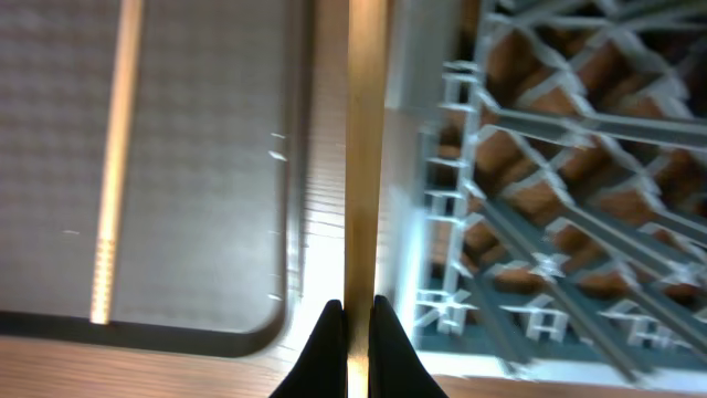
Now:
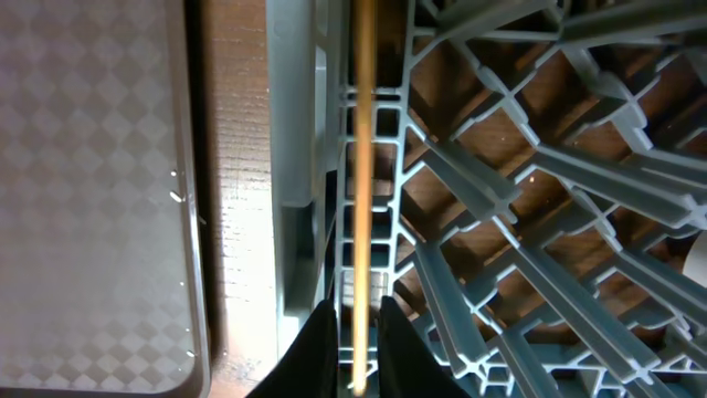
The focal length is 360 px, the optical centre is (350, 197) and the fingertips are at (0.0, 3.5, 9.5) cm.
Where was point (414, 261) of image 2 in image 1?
[480, 211]
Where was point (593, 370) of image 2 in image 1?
[632, 318]
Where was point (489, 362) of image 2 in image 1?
[544, 308]
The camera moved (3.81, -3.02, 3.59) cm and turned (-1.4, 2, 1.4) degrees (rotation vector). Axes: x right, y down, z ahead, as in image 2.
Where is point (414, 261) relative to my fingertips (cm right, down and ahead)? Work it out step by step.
Match in image 1: (480, 211)
Lens distortion: small
With the camera's turn undone = (480, 211) rotated by (1.4, -2, -1.4) degrees = (466, 199)
Parallax in y = 199 - 261 = -62 px
Pixels from centre = 199 - 197 = 2 px
Depth = (focal length * move down - pixels from centre * move ahead) / parallax = (360 * (-3.02) - 2 * 3.59) / (-62) = (-1087.2 - 7.18) / (-62) = -1094.38 / (-62) = 17.7 cm
Right of the camera = (x - centre x) * depth / focal length = (414 - 350) * 17.7 / 360 = 3.1 cm
Down from the camera = (y - centre y) * depth / focal length = (261 - 197) * 17.7 / 360 = 3.1 cm
Offset = (right, down, depth) - fingertips = (3.1, 3.1, 17.7) - (0.0, 3.5, 9.5) = (3.1, -0.4, 8.2) cm
Is that point where the fingertips would close? no
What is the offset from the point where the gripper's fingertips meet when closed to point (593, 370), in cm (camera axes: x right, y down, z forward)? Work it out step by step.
Match in image 1: (632, 318)
Lens distortion: small
With the camera's turn undone = (632, 318) rotated by (1.4, -2, -1.4) degrees = (613, 299)
Parallax in y = 299 - 370 = -71 px
Pixels from centre = 299 - 197 = 102 px
Depth = (focal length * move down - pixels from centre * move ahead) / parallax = (360 * (-3.02) - 102 * 3.59) / (-71) = (-1087.2 - 366.18) / (-71) = -1453.38 / (-71) = 20.5 cm
Right of the camera: about 14.0 cm
Down from the camera: about 10.1 cm
Offset = (right, down, depth) - fingertips = (14.0, 10.1, 20.5) - (0.0, 3.5, 9.5) = (14.0, 6.6, 11.0) cm
Is that point where the fingertips would close? no
